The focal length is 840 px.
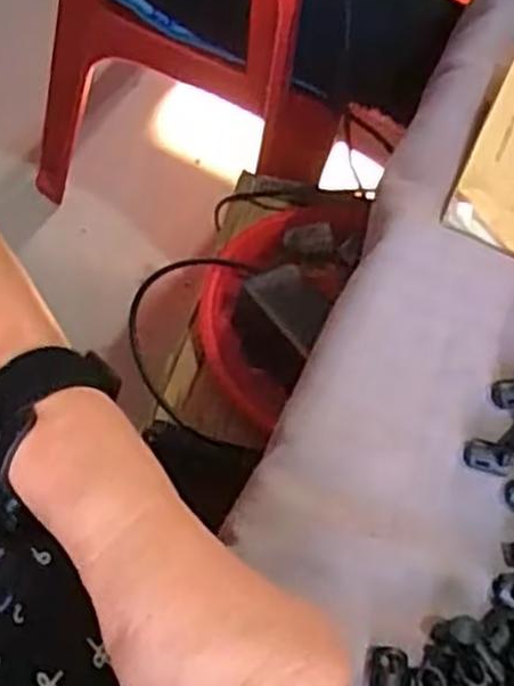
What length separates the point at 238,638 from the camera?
0.272 meters

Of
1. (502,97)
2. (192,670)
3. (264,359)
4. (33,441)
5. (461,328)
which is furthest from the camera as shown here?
(264,359)

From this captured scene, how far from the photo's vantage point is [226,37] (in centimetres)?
75.8

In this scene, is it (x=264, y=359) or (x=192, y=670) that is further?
(x=264, y=359)

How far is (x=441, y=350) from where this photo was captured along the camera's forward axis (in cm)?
41.4

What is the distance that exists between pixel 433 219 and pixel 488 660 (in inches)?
8.75

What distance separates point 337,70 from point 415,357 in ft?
1.346

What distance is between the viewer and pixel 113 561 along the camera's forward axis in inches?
11.00

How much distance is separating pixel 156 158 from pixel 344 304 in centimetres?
75.9

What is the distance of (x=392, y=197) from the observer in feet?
1.572

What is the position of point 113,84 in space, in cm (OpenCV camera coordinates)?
(-19.2, -34.6, 110.2)

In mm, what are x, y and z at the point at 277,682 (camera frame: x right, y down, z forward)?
(6, 107, 267)

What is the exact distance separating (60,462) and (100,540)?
0.105 feet

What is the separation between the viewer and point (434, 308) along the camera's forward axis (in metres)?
0.426

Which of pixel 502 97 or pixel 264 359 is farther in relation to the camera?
pixel 264 359

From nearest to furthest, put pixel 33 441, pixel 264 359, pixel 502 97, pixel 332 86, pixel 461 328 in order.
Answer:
pixel 33 441 → pixel 461 328 → pixel 502 97 → pixel 264 359 → pixel 332 86

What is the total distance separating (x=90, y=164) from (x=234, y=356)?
584mm

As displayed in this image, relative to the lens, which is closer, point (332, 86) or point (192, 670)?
point (192, 670)

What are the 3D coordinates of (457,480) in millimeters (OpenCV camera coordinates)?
(88, 61, 383)

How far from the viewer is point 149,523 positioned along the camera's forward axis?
0.288 meters

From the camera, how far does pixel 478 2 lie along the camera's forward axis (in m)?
0.582

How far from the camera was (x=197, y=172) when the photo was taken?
1123 mm

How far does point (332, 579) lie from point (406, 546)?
0.116 feet
